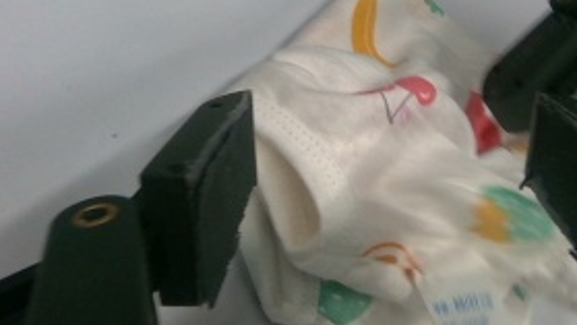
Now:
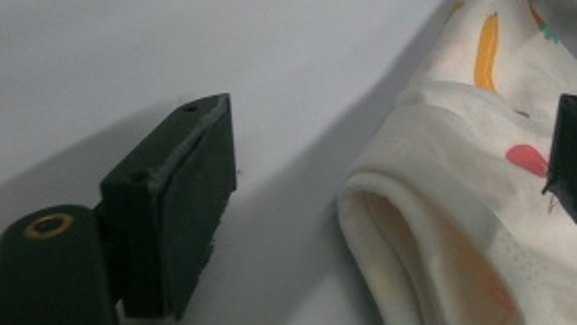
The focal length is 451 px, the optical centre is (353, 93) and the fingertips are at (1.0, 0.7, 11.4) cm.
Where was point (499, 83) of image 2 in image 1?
[382, 49]
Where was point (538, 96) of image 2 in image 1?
[424, 59]
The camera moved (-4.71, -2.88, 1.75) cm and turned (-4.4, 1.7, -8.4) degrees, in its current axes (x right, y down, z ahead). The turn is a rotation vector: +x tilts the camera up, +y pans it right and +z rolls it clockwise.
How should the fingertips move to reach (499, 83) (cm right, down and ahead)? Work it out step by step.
In image 1: (382, 49)
Lens distortion: small
With the camera's turn undone = (382, 49) rotated by (4.4, -1.7, 8.4) degrees = (378, 18)
Disparity in x = 378 - 499 = -121 px
Pixels from centre = 378 - 353 = 25 px
Depth = (focal length * move right - pixels from centre * move ahead) / disparity = (451 * (-4.71) - 25 * 1.75) / (-121) = (-2124.21 - 43.75) / (-121) = -2167.96 / (-121) = 17.9 cm
Right of the camera = (x - centre x) * depth / focal length = (499 - 353) * 17.9 / 451 = 5.8 cm
Down from the camera = (y - centre y) * depth / focal length = (83 - 93) * 17.9 / 451 = -0.4 cm
Offset = (right, down, depth) - fingertips = (5.8, -0.4, 17.9) - (1.0, 0.7, 11.4) = (4.8, -1.1, 6.5) cm
Between the fingers? no
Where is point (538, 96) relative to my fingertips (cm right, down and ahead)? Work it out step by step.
In image 1: (424, 59)
Lens distortion: small
With the camera's turn undone = (424, 59) rotated by (4.4, -1.7, 8.4) degrees = (418, 34)
Disparity in x = 418 - 538 = -120 px
Pixels from centre = 418 - 353 = 65 px
Depth = (focal length * move right - pixels from centre * move ahead) / disparity = (451 * (-4.71) - 65 * 1.75) / (-120) = (-2124.21 - 113.75) / (-120) = -2237.96 / (-120) = 18.6 cm
Right of the camera = (x - centre x) * depth / focal length = (538 - 353) * 18.6 / 451 = 7.6 cm
Down from the camera = (y - centre y) * depth / focal length = (96 - 93) * 18.6 / 451 = 0.1 cm
Offset = (right, down, depth) - fingertips = (7.6, 0.1, 18.6) - (1.0, 0.7, 11.4) = (6.6, -0.6, 7.2) cm
Between the fingers? no
